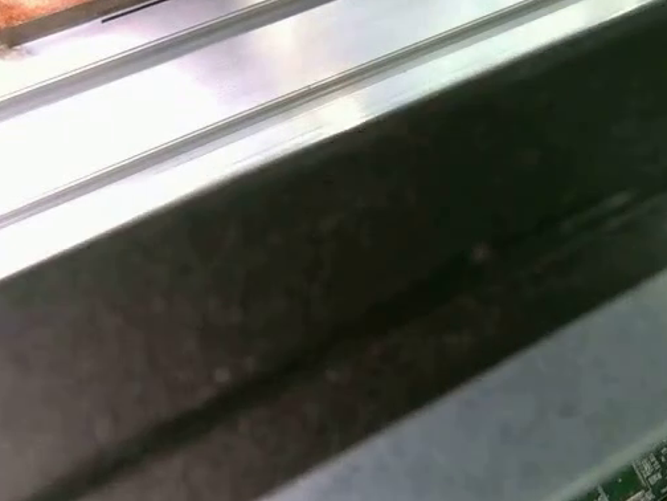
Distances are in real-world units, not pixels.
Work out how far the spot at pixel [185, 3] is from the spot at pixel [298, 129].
~0.066 m

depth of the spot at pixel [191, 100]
~0.203 m

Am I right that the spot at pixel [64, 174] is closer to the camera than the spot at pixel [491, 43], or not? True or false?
True

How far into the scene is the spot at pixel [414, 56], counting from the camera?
~0.219 m

